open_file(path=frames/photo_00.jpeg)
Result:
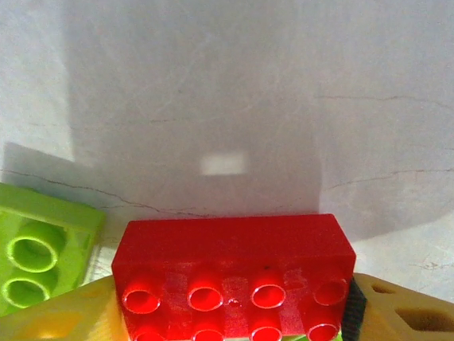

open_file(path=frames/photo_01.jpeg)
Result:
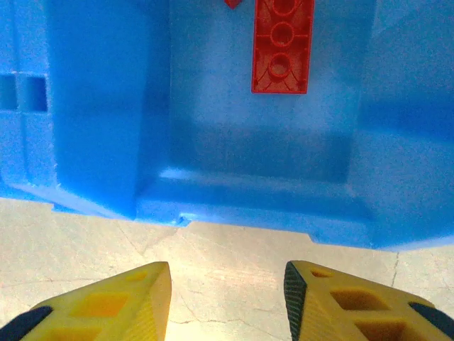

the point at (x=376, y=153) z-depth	14.7 cm
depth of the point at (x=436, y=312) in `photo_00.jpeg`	6.9 cm
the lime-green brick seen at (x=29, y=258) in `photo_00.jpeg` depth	9.2 cm
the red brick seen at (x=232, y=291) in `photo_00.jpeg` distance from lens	8.5 cm
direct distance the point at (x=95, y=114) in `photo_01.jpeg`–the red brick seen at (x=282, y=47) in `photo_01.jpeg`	10.6 cm
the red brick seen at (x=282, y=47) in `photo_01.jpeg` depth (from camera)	15.6 cm
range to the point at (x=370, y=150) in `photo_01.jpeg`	15.5 cm
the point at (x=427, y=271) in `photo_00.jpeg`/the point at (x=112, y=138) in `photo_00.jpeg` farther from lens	The point at (x=427, y=271) in `photo_00.jpeg`
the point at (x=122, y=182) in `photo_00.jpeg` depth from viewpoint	9.2 cm
